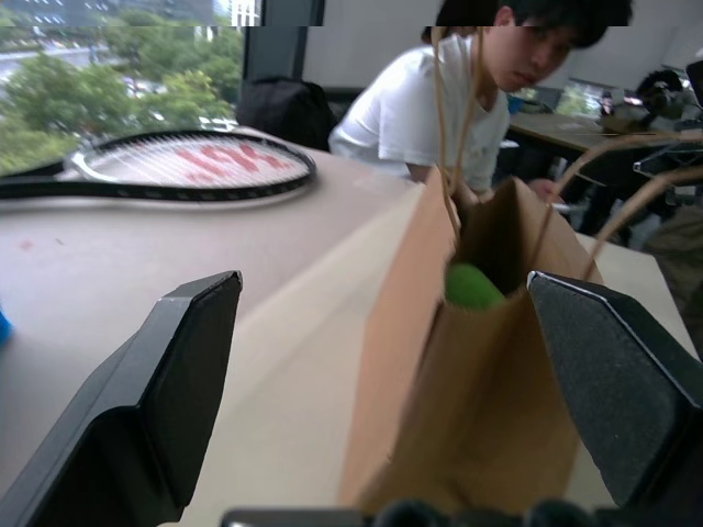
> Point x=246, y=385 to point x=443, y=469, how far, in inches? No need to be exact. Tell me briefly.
Roughly 6 inches.
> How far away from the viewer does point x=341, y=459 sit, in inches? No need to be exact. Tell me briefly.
10 inches or so.
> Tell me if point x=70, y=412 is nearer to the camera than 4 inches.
yes
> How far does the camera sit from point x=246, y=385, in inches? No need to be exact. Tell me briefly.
It's about 12 inches away.
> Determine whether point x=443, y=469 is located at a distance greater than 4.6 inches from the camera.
yes
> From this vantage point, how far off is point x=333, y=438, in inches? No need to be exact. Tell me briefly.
Somewhere near 11 inches.
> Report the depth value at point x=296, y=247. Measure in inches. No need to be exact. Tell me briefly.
It's 19 inches away.
